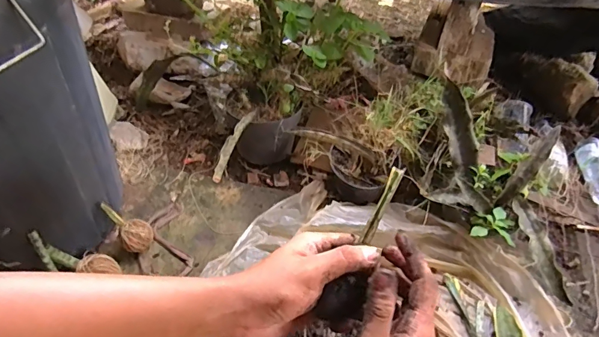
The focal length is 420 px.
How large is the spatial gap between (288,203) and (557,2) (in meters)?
0.756

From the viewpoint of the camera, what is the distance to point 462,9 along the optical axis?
44.19 inches

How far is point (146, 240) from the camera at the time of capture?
31.77 inches

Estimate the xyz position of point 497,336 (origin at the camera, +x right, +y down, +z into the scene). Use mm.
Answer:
(343, 291, 720)

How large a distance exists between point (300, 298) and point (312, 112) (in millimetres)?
865

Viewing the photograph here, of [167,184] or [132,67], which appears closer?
[167,184]

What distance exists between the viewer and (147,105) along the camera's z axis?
116.1 cm

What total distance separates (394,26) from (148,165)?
1.057 m

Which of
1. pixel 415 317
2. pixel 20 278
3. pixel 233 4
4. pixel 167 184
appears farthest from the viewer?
pixel 233 4

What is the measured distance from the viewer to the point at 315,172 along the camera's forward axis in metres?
1.011

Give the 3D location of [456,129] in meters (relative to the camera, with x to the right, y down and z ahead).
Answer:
(0.297, -0.073, 0.787)

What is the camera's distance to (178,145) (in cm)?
108.4

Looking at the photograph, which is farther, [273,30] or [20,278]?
[273,30]

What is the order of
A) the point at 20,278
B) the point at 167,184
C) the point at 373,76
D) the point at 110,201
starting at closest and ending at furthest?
the point at 20,278
the point at 110,201
the point at 167,184
the point at 373,76

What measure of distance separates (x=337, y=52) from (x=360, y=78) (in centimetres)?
35.3

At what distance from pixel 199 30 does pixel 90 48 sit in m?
0.355

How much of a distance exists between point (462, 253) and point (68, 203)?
740 millimetres

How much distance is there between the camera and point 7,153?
57.4 cm

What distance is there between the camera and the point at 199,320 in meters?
0.316

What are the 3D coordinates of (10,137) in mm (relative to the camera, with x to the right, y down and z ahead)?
(-393, -42, 565)

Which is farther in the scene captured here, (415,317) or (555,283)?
(555,283)

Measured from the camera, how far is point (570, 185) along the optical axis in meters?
1.019

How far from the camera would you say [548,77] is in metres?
1.229
